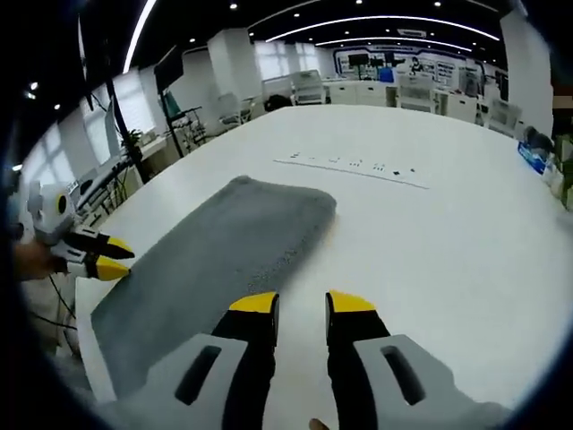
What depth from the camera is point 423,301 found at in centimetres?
12.1

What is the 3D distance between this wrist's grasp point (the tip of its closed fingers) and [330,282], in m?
0.04

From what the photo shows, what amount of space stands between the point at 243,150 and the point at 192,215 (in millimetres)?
276

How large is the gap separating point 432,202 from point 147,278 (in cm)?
39.5

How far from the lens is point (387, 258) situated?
16.5 centimetres

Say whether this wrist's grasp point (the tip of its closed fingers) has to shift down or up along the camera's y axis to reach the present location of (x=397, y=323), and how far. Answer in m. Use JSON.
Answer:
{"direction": "down", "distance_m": 0.036}

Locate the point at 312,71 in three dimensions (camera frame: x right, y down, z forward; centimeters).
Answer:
(21.7, -194.8, 217.3)

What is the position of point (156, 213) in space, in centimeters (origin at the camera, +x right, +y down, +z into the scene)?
(-29.7, 1.0, 32.2)

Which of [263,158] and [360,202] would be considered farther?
[263,158]

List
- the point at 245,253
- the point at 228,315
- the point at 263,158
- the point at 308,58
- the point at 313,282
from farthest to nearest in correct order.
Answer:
the point at 308,58, the point at 263,158, the point at 245,253, the point at 313,282, the point at 228,315

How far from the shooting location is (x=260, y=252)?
0.593 feet

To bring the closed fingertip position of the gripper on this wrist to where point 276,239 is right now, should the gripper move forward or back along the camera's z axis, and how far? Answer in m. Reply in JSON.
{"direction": "forward", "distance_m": 0.061}

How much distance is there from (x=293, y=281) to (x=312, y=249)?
0.04 meters

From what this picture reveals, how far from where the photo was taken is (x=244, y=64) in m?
3.31

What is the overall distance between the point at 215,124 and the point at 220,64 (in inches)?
74.00

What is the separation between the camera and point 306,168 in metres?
0.33

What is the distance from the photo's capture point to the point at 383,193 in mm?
238

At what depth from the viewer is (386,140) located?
378 mm

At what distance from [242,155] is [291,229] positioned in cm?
32.5

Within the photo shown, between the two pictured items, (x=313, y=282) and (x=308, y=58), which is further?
(x=308, y=58)

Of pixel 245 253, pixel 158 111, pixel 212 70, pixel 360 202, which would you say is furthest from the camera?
pixel 212 70

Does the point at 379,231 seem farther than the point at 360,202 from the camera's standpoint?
No

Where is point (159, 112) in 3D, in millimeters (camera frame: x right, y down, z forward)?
(-3237, -2281, 3189)

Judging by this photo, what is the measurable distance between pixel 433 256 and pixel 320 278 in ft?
0.38

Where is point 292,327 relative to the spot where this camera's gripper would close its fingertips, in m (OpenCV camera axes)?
(-0.015, 0.041, 0.005)

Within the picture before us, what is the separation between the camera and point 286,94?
233.8cm

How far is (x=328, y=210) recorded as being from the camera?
20.6 centimetres
